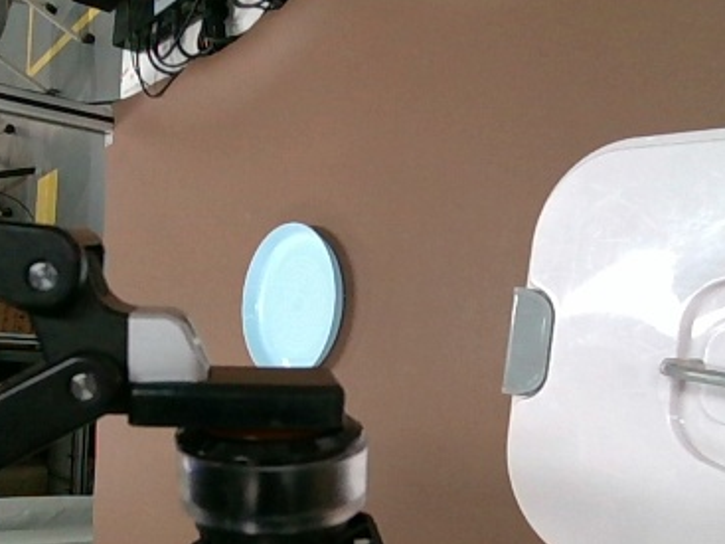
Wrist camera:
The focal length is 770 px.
**Question:** What's the orange switch's width?
**Answer:** 0.016 m

**Question:** The orange switch — real length?
**Answer:** 0.032 m

**Question:** distance camera the orange switch
**Answer:** 0.124 m

